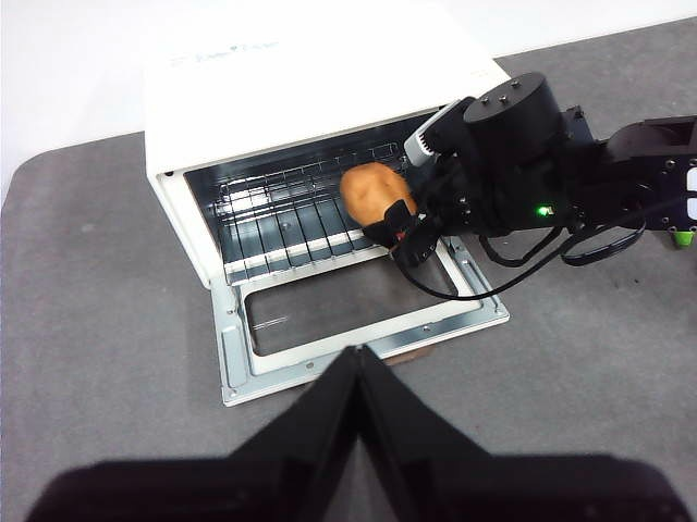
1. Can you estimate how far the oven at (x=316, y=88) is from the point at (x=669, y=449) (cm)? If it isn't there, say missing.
47.3 cm.
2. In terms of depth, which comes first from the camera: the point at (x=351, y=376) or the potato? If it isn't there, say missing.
The point at (x=351, y=376).
